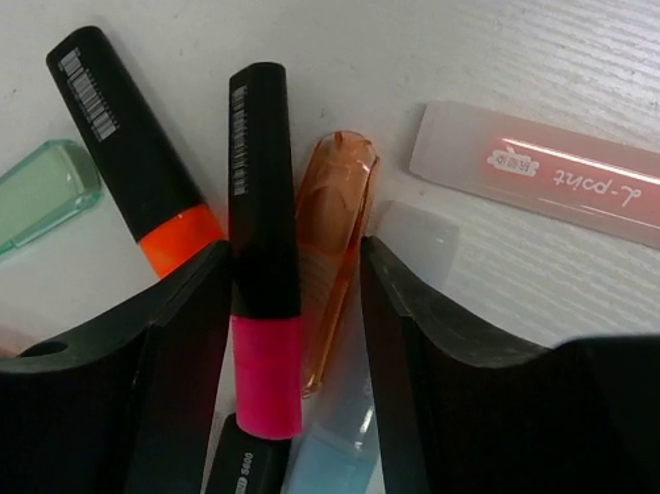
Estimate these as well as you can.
Query: If the items were numbered upward starting from the bottom of the picture, which of the pink cap at (266,344) or the orange highlighter at (167,215) gets the larger number?
Result: The orange highlighter
Query: To centre the orange highlighter at (167,215) in the frame, would a right or left pan of the camera help?
Result: Left
Query: Suppose the picture is rotated 270 degrees counterclockwise. Is the orange highlighter at (167,215) then in the top or bottom half?
Result: Top
